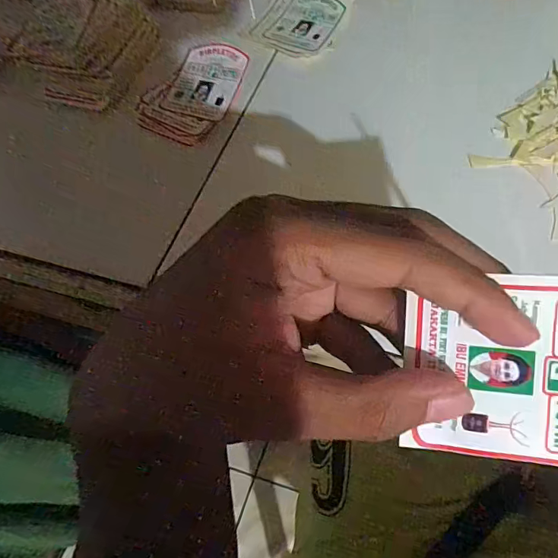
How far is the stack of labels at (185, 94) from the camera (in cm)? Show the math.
Endpoints: (240, 49), (155, 134)
Actual span: about 9.2 cm
Span in pixels = sqrt((240 - 155)^2 + (134 - 49)^2) = 120 px
Focal length: about 450 px
Distance = focal length * actual span / span in pixels = 450 * 9.2 / 120 = 34.5 cm
